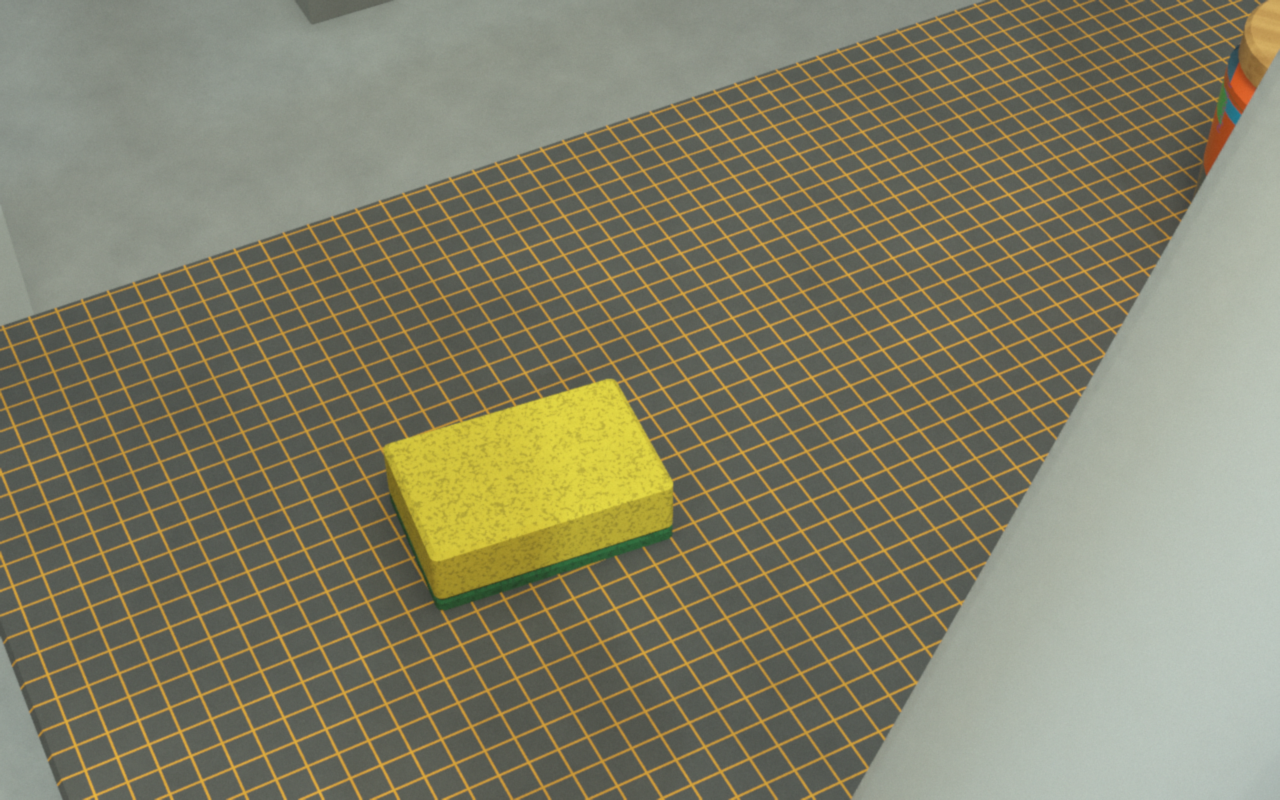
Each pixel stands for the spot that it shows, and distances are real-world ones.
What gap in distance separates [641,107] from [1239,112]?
1328 mm

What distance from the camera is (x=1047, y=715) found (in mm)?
262

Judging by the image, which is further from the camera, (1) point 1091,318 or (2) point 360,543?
(1) point 1091,318

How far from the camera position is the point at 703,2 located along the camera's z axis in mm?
2195

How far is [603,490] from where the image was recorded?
0.73 m

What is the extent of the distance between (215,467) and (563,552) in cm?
14.6

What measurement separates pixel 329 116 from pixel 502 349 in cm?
129.6

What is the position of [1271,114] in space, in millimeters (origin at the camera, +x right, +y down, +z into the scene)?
(64, -29, 204)

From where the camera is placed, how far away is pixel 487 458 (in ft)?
2.42

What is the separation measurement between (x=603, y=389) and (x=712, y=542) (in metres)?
0.07

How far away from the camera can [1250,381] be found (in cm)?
21.1

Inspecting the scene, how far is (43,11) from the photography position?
218.8 cm

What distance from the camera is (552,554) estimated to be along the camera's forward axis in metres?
0.73

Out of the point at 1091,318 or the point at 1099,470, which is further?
the point at 1091,318

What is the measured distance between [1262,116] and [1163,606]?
0.06 meters

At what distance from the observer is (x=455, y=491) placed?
0.73 metres

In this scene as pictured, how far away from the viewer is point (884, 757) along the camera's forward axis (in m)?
0.32

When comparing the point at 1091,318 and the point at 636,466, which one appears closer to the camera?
the point at 636,466

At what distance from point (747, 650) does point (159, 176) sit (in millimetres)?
1414

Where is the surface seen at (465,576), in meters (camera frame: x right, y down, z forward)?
(-0.062, 0.063, 0.718)

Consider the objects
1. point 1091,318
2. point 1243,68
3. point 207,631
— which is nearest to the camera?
point 207,631

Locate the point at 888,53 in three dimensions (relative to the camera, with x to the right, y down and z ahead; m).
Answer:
(0.118, -0.164, 0.956)

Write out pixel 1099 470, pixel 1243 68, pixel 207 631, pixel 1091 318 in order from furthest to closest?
pixel 1091 318 → pixel 1243 68 → pixel 207 631 → pixel 1099 470
